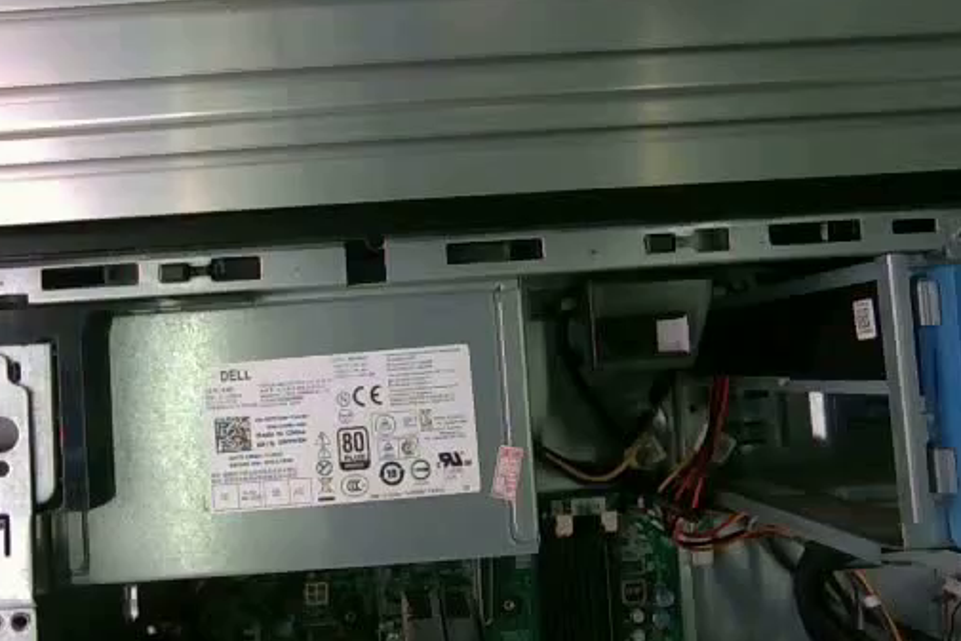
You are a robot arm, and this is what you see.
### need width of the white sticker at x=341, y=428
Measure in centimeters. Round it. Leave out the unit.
4

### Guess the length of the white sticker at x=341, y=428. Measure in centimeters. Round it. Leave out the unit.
8

